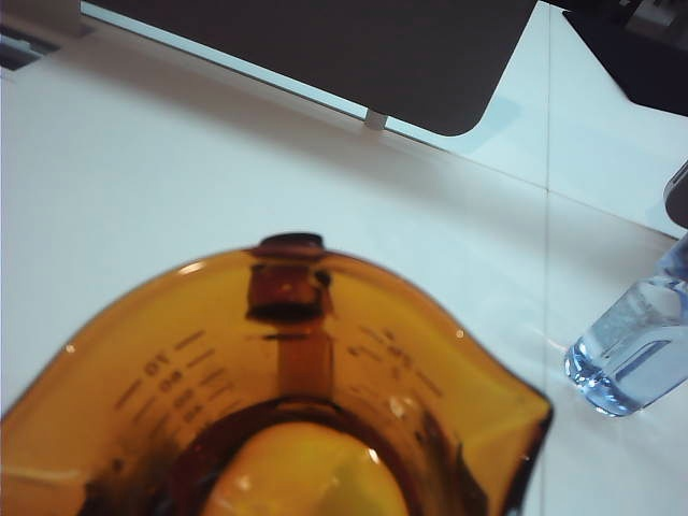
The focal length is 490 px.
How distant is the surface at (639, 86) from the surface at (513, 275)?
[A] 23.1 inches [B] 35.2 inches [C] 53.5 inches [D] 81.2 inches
A
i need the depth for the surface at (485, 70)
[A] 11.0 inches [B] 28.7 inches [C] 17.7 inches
C
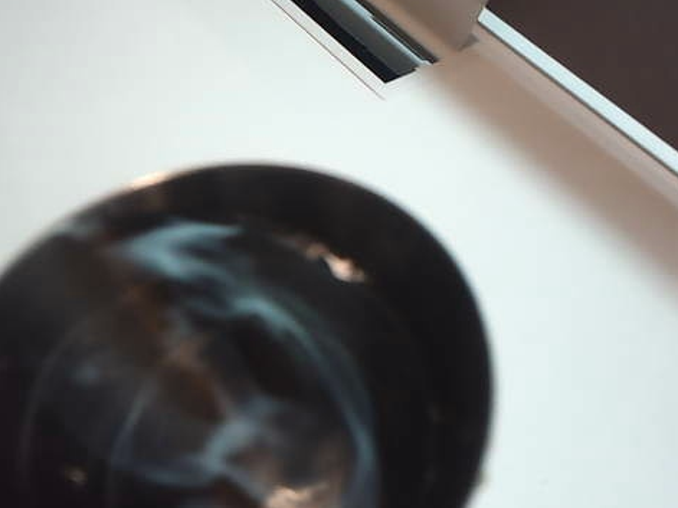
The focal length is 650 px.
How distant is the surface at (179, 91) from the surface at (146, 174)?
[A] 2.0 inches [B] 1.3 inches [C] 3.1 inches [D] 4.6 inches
C
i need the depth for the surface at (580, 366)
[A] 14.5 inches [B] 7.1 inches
A
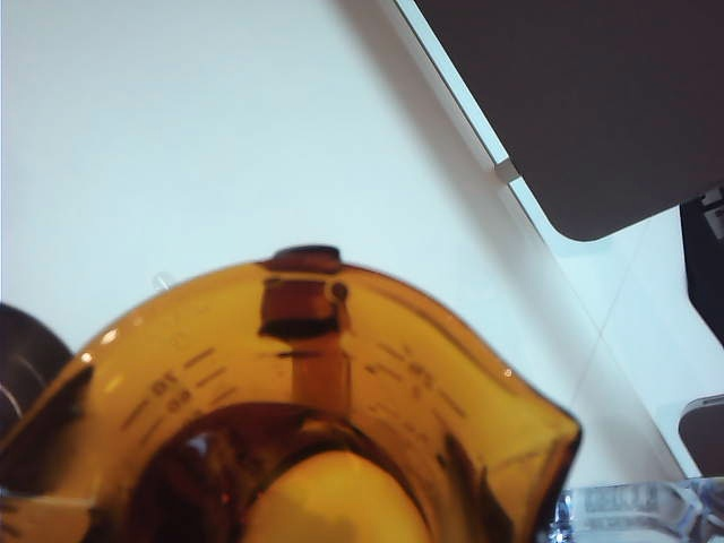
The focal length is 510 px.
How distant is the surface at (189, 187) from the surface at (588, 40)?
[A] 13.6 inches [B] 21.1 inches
A
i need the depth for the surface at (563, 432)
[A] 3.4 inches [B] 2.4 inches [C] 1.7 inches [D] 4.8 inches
B
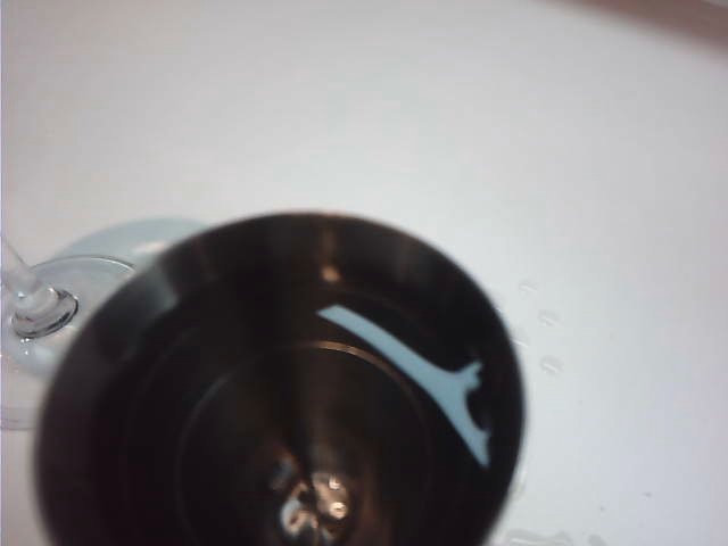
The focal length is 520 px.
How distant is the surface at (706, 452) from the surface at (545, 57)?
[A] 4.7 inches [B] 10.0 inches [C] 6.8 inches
B
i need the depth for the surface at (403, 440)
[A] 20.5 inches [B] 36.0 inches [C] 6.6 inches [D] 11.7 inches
C
